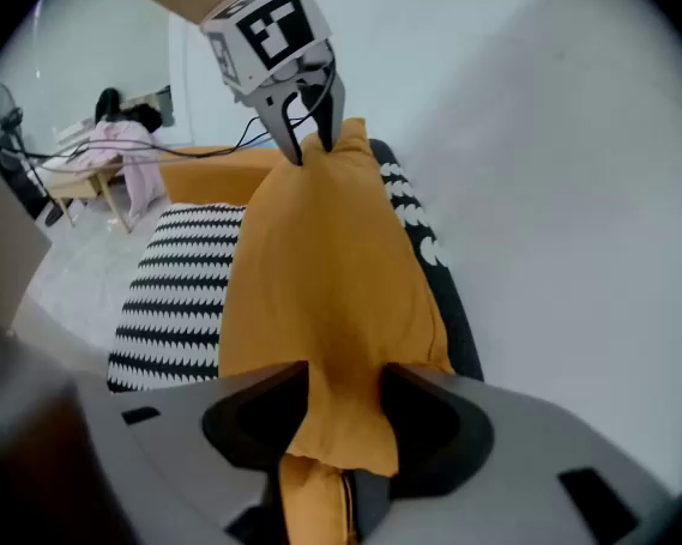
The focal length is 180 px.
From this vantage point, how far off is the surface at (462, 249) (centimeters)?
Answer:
19.6 centimeters
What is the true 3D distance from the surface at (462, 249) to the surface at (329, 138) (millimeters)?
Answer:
223 millimeters
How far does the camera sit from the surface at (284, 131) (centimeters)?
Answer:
17.6 centimeters
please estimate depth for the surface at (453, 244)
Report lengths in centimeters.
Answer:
20.9 centimeters
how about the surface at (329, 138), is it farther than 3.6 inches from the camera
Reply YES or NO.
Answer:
YES
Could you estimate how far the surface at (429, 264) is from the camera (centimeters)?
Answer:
20.5 centimeters
